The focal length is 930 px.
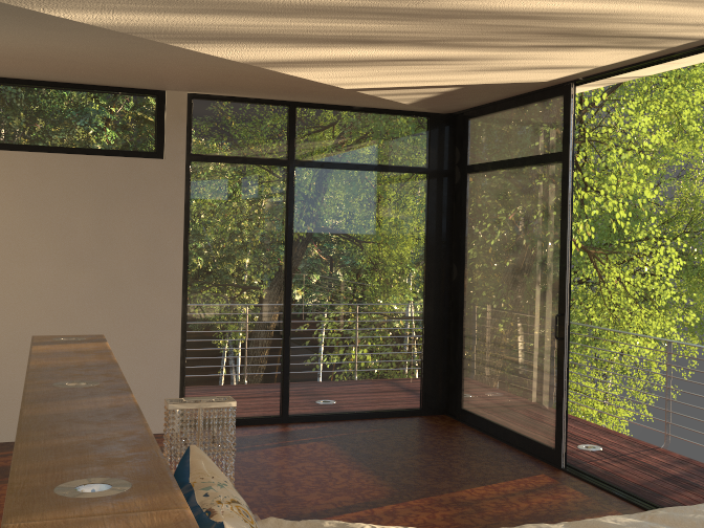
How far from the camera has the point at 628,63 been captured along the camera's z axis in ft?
16.6

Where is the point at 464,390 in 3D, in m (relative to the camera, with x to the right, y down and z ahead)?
(0.89, 1.00, 7.32)

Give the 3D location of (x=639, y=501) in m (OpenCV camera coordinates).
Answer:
(1.62, 1.34, 5.15)

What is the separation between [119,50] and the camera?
11.1ft

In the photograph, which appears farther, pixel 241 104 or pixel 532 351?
pixel 241 104

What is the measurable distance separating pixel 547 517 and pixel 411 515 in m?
0.72

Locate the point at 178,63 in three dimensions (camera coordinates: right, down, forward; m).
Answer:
(-0.70, -0.82, 3.82)

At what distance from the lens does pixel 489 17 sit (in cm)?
306

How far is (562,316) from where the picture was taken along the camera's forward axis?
5.88 metres

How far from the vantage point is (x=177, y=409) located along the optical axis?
11.1ft

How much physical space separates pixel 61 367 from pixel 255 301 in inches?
147

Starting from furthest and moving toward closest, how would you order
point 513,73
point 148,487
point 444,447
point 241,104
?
point 241,104 > point 444,447 > point 513,73 > point 148,487

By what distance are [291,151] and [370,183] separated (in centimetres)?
68

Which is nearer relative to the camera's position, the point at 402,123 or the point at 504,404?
the point at 504,404

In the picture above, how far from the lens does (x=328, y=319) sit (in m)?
7.34

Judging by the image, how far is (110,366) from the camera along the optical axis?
3478mm

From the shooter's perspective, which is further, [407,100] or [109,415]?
[407,100]

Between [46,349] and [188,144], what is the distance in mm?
3282

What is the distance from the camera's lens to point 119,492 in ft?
5.99

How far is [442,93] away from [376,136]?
1715 millimetres

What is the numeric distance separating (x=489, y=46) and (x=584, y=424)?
429cm

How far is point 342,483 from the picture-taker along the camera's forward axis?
5.55 meters

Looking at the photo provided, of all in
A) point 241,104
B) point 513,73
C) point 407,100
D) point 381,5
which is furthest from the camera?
point 241,104
